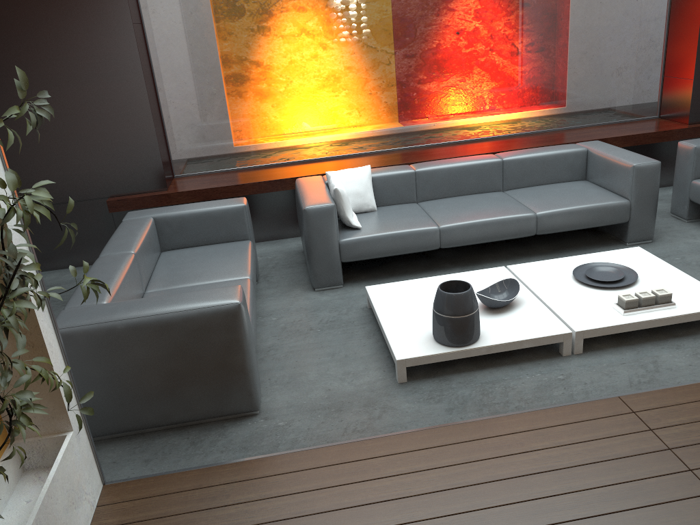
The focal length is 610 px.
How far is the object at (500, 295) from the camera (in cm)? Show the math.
Edge pixels: (481, 302), (518, 282)
Physical size ≈ 26.0 cm
Size in the image = √((518 - 481)² + (302 - 282)²) = 42 px
Depth = focal length · physical size / size in the image = 610 · 26.0 / 42 = 377.6 cm
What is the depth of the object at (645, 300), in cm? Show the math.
Edge pixels: (615, 305), (672, 296)
Physical size ≈ 33.1 cm
Size in the image = √((672 - 615)² + (305 - 296)²) = 58 px
Depth = focal length · physical size / size in the image = 610 · 33.1 / 58 = 348.1 cm
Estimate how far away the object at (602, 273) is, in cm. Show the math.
Edge pixels: (585, 272), (624, 275)
Physical size ≈ 25.6 cm
Size in the image = √((624 - 585)² + (275 - 272)²) = 39 px
Depth = focal length · physical size / size in the image = 610 · 25.6 / 39 = 400.4 cm
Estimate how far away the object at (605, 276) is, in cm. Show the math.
Edge pixels: (573, 275), (637, 275)
Physical size ≈ 42.0 cm
Size in the image = 637 - 573 = 64 px
Depth = focal length · physical size / size in the image = 610 · 42.0 / 64 = 400.3 cm
